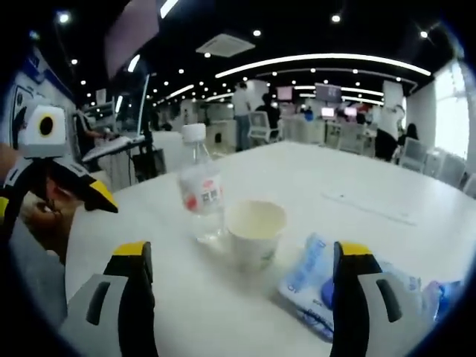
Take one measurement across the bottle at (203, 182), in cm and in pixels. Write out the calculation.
Actual span ≈ 5.5 cm
Edge pixels: (179, 186), (220, 180)
Span in the image = sqrt((220 - 179)^2 + (186 - 180)^2) = 41 px
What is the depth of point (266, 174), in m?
0.499
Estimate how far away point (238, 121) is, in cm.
343.1
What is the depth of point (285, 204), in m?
0.331
